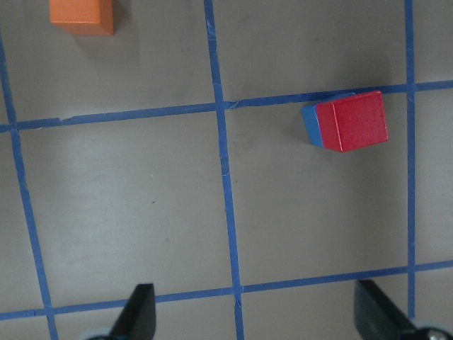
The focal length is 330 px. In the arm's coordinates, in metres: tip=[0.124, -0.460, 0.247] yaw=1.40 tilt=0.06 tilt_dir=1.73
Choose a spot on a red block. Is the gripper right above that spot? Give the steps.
Red block: at (352, 123)
Where the gripper would land: (227, 197)
Gap right in the picture ~ 0.115 m
Gap up in the picture ~ 0.084 m
Picture right, in the arm's axes = (cos(yaw), sin(yaw)) = (cos(1.40), sin(1.40)) = (0.170, 0.985)
Picture up, in the arm's axes = (-sin(yaw), cos(yaw)) = (-0.985, 0.170)
Move = gap right * picture right + gap up * picture up = 0.115 * (0.170, 0.985) + 0.084 * (-0.985, 0.170) = (-0.063, 0.128) m
New position = tip + move = (0.124, -0.460) + (-0.063, 0.128) = (0.061, -0.332) m
Length of the move = sqrt((-0.063)**2 + 0.128**2) = 0.143 m
Lined up (within 0.02 m)? 0.143 >= 0.02, so no
